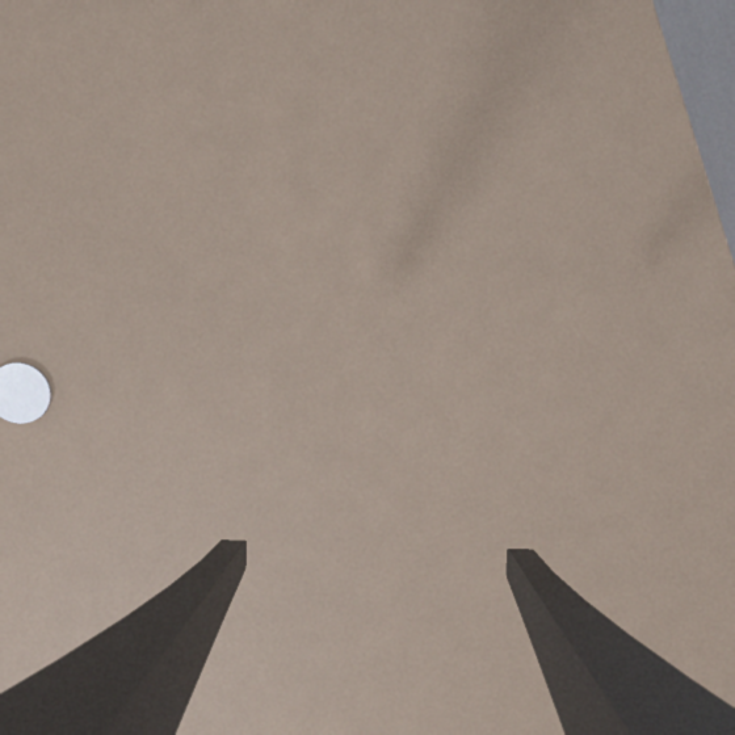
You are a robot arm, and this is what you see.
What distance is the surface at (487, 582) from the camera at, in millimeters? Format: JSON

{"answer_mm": 233}

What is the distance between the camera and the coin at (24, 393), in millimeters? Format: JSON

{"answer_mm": 214}

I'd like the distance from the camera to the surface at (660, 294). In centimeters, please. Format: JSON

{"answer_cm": 22.1}

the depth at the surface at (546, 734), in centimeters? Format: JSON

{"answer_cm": 24.2}

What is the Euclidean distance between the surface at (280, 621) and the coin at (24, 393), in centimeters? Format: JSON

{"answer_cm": 12.8}

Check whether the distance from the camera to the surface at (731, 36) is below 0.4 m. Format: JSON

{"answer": false}

